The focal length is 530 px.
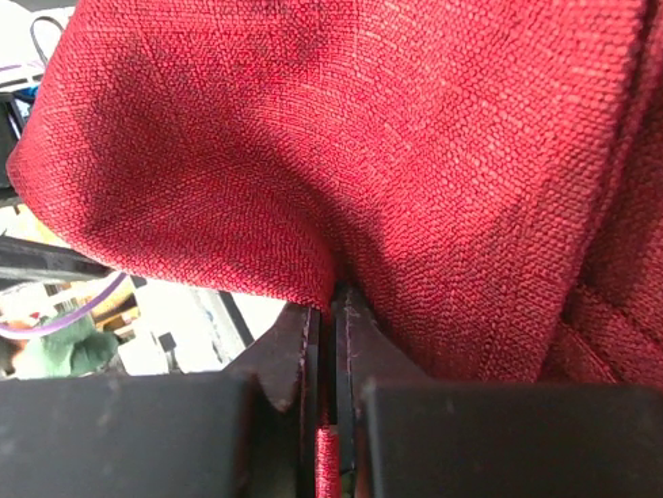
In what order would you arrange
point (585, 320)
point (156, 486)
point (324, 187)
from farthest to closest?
point (324, 187) > point (585, 320) > point (156, 486)

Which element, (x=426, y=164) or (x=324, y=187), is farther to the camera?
(x=324, y=187)

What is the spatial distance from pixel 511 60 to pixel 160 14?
68 millimetres

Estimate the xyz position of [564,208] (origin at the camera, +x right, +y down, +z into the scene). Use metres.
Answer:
(0.036, -0.006, 0.080)

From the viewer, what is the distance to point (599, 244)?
8.2cm

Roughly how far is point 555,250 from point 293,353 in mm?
46

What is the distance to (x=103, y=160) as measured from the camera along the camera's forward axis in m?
0.117

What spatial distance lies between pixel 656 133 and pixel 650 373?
0.036 m

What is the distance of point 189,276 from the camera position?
128mm

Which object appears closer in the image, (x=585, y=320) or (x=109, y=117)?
(x=585, y=320)

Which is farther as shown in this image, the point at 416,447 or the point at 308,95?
the point at 308,95

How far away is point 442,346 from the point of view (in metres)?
0.112

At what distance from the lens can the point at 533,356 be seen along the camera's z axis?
9.6 cm

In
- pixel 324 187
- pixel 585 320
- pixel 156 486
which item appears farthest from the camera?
pixel 324 187

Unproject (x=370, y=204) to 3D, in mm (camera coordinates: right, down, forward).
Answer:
(9, -10, 122)

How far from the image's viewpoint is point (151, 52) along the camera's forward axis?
108 millimetres

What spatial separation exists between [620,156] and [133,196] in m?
0.100

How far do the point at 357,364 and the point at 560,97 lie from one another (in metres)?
0.050

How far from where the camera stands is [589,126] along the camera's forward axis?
7.1 centimetres

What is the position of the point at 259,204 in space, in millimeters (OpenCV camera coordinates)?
(-18, -11, 132)

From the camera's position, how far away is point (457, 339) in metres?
0.109

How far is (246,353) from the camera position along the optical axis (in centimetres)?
9.2

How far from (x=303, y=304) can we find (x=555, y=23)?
0.246 ft
